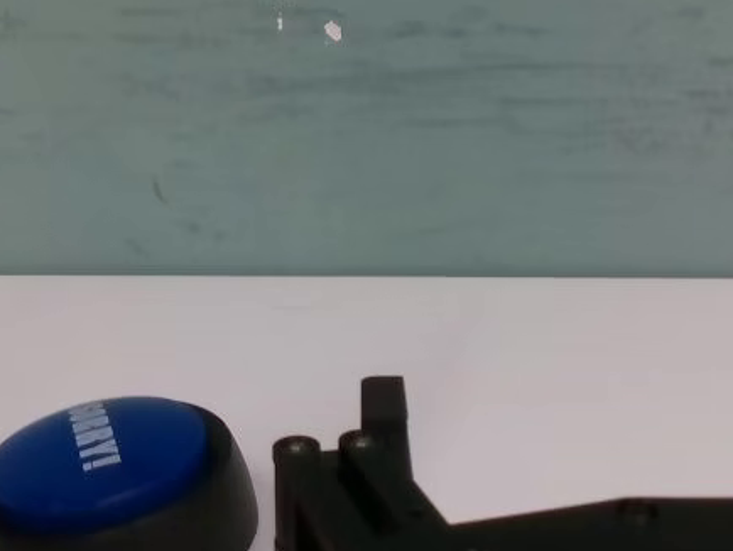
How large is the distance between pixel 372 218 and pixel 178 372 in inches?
5.15

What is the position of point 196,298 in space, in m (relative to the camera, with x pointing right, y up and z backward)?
(-0.085, -0.011, -0.513)

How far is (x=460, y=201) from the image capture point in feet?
1.620

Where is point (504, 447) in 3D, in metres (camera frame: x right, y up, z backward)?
(0.047, -0.059, -0.354)

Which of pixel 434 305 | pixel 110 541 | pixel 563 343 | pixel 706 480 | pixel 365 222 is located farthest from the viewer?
pixel 365 222

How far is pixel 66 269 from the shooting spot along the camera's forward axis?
56.7cm

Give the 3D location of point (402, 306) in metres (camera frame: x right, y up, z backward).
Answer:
(0.017, -0.015, -0.479)

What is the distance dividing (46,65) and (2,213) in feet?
0.303

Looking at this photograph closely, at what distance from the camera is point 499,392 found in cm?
39.1

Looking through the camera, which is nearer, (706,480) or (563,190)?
(706,480)

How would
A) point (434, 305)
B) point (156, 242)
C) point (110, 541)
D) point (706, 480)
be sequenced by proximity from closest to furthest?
point (110, 541)
point (706, 480)
point (434, 305)
point (156, 242)

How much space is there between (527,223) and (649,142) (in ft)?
0.221

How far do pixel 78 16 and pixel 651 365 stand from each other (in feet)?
1.051

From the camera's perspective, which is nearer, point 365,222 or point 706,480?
point 706,480

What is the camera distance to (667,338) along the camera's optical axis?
1.384 feet

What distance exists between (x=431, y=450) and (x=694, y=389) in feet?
0.336

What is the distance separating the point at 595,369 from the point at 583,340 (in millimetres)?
28

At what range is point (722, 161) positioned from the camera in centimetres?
45.7

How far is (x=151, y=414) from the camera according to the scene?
314 millimetres

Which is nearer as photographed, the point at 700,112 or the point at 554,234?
the point at 700,112

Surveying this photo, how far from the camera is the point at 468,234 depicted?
49.9 cm

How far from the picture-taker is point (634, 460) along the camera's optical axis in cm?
33.8

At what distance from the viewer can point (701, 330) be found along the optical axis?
1.397 ft
